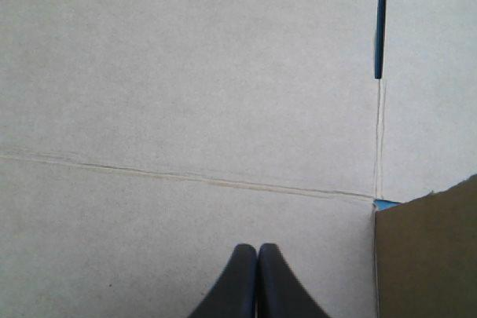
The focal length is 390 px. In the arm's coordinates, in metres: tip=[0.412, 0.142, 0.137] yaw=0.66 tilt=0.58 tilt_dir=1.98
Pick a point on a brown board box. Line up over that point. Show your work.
Brown board box: at (438, 241)
Where the gripper would land: (233, 264)
Gap right in the picture ~ 0.068 m
Gap up in the picture ~ 0.011 m
Picture right, in the arm's axes = (cos(yaw), sin(yaw)) = (cos(0.66), sin(0.66)) = (0.790, 0.613)
Picture up, in the arm's axes = (-sin(yaw), cos(yaw)) = (-0.613, 0.790)
Move = gap right * picture right + gap up * picture up = 0.068 * (0.790, 0.613) + 0.011 * (-0.613, 0.790) = (0.047, 0.050) m
Target = tip + move = (0.412, 0.142) + (0.047, 0.050) = (0.459, 0.192) m
Distance to move = sqrt(0.047**2 + 0.050**2) = 0.069 m
Lined up to begin with (within 0.02 m)? 0.069 >= 0.02, so no
